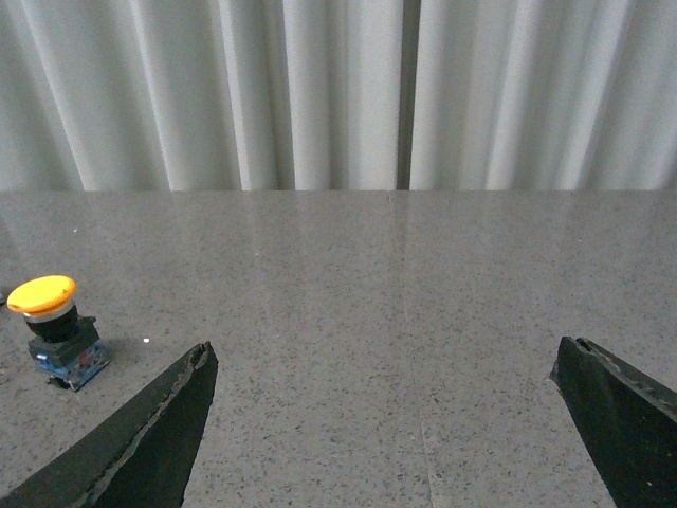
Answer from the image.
Can you tell me which is farther away, the spot at (355, 450) or the spot at (400, 69)? Answer: The spot at (400, 69).
Say which is more distant from the camera: the spot at (329, 48) or the spot at (219, 415). Answer: The spot at (329, 48).
Range to the pale pleated curtain at (318, 95)? Answer: 612mm.
From where this photo was taken, how far away is the spot at (480, 350)? Answer: 340mm.
Along the viewing direction, how far away is the spot at (540, 115)? Answer: 631mm.
From the camera, how far is the spot at (473, 140)? Answer: 656mm.
